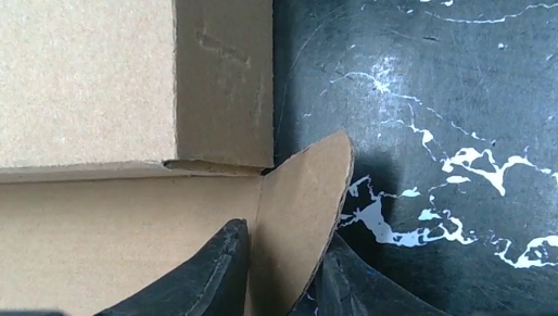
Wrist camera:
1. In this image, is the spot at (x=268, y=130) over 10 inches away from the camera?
No.
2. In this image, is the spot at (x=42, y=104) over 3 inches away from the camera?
Yes.
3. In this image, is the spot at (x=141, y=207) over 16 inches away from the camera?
No.
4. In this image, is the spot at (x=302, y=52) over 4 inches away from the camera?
Yes.
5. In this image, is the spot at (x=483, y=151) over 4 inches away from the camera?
Yes.
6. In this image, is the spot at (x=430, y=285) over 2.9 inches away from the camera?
Yes.
